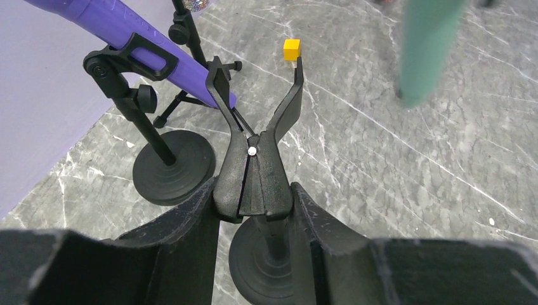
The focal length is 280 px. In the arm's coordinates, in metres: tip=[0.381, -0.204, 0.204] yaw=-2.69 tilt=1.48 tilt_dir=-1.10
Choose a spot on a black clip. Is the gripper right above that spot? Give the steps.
Black clip: at (252, 190)
Where the gripper would land: (257, 186)
Gap right in the picture ≈ 0.003 m
Gap up in the picture ≈ -0.016 m
Picture right, in the arm's axes = (cos(yaw), sin(yaw)) = (cos(-2.69), sin(-2.69)) = (-0.900, -0.436)
Picture up, in the arm's axes = (-sin(yaw), cos(yaw)) = (0.436, -0.900)
Move = gap right × picture right + gap up × picture up = 0.003 × (-0.900, -0.436) + (-0.016) × (0.436, -0.900) = (-0.010, 0.013) m
New position = tip + move = (0.381, -0.204) + (-0.010, 0.013) = (0.371, -0.191) m
Length of the move = √((-0.010)² + 0.013²) = 0.016 m
Lined up (within 0.02 m)? 0.016 < 0.02, so yes
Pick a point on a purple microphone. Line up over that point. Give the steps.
Purple microphone: at (105, 17)
Where the gripper would land: (257, 186)
Gap right in the picture ≈ -0.112 m
Gap up in the picture ≈ 0.125 m
Picture right, in the arm's axes = (cos(yaw), sin(yaw)) = (cos(-2.69), sin(-2.69)) = (-0.900, -0.436)
Picture up, in the arm's axes = (-sin(yaw), cos(yaw)) = (0.436, -0.900)
Move = gap right × picture right + gap up × picture up = -0.112 × (-0.900, -0.436) + 0.125 × (0.436, -0.900) = (0.155, -0.064) m
New position = tip + move = (0.381, -0.204) + (0.155, -0.064) = (0.536, -0.268) m
Length of the move = √(0.155² + (-0.064)²) = 0.168 m
Lined up already (within 0.02 m)? 0.168 ≥ 0.02, so no
